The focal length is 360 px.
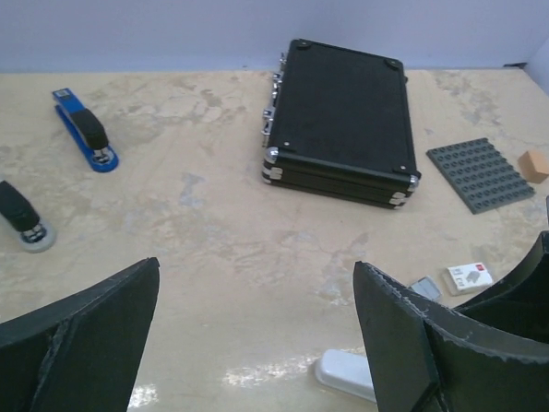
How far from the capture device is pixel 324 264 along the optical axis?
1.466 ft

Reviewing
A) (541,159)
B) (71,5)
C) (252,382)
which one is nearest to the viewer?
(252,382)

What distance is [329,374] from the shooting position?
13.36 inches

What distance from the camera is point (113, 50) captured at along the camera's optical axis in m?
0.61

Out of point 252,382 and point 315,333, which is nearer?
point 252,382

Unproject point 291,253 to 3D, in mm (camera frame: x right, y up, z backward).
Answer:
(21, -59, -450)

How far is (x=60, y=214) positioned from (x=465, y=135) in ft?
2.12

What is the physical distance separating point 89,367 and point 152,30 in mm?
625

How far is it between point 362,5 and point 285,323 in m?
0.56

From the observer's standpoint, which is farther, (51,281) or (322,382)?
(51,281)

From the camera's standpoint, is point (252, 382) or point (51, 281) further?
point (51, 281)

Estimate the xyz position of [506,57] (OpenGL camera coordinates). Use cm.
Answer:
(52.5, 33.7, -80.5)

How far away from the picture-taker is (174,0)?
0.56m

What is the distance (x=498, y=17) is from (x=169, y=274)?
31.13 inches

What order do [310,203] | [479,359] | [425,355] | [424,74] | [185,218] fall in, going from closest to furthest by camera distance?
1. [479,359]
2. [425,355]
3. [185,218]
4. [310,203]
5. [424,74]

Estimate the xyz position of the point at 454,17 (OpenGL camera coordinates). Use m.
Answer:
(0.350, 0.367, -0.694)

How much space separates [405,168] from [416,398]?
1.392 feet

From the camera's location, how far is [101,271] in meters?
0.40

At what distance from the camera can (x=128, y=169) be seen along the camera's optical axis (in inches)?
19.32

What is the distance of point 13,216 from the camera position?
36.5 cm

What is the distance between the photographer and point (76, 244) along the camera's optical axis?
0.42 m

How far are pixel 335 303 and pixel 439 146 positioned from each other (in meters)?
0.35

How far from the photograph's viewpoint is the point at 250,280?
421mm
